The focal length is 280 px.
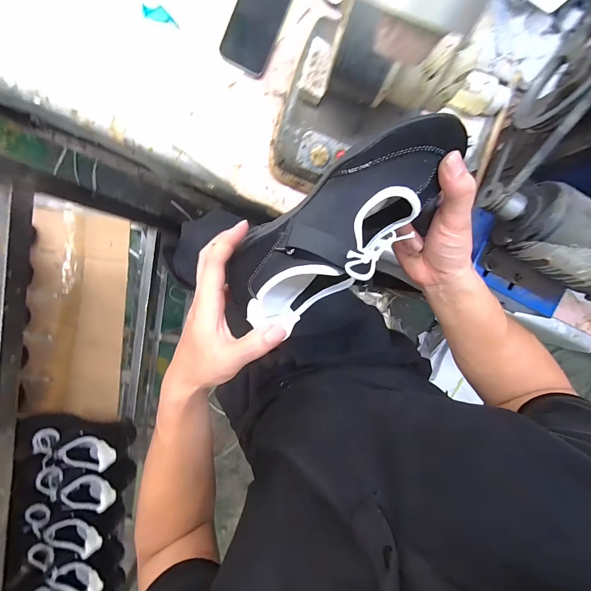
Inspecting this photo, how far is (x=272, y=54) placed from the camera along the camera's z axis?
419 mm

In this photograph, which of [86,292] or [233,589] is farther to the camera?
[86,292]

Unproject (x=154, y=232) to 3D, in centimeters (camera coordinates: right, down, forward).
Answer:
(-32.9, -14.6, 66.1)

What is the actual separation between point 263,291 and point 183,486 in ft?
0.792

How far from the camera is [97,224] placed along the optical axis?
2.060ft

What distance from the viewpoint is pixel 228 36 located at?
40.8 centimetres

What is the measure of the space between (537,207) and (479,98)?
0.215 metres

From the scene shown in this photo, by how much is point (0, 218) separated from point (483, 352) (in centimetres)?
55.5

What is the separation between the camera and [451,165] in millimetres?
223

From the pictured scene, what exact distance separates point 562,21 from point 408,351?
56.6 centimetres

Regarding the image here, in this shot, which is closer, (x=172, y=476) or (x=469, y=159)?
(x=172, y=476)

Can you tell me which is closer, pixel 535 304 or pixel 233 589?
pixel 233 589

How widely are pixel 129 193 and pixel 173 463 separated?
105.9 centimetres

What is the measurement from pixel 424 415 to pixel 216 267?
0.250 metres

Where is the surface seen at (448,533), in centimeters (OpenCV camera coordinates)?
(9.7, 15.1, 18.0)

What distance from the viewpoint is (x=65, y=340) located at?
0.678m

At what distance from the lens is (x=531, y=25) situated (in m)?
0.444

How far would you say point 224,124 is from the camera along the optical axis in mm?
440

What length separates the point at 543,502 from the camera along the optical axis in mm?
183

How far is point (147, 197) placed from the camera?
1072 mm

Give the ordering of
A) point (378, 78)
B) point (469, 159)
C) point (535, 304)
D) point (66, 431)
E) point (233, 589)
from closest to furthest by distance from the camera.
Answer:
point (233, 589) < point (378, 78) < point (535, 304) < point (469, 159) < point (66, 431)

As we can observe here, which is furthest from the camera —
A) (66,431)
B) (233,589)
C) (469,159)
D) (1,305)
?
(66,431)

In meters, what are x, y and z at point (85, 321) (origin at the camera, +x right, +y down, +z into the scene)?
(-0.504, 0.061, 0.678)
